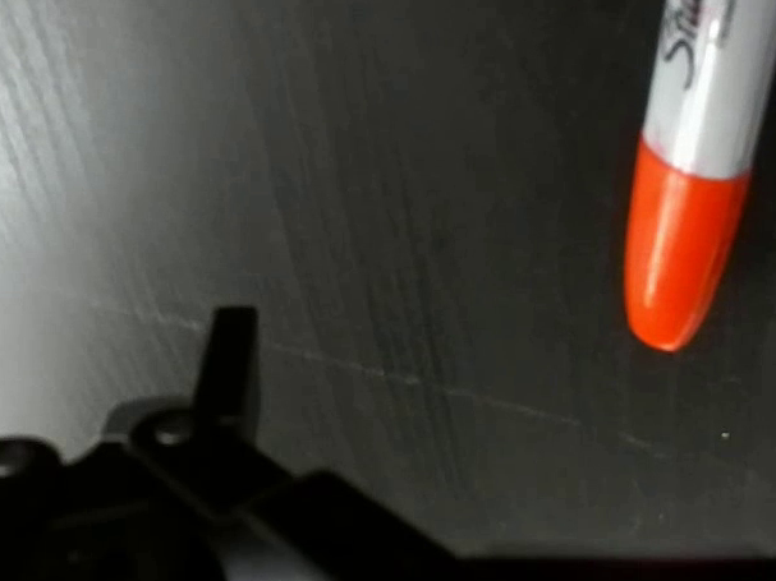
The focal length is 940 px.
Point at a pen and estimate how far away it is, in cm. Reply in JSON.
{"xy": [720, 44], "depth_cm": 15.2}
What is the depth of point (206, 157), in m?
0.218
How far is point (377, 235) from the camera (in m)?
0.223
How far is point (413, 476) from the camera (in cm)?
28.9
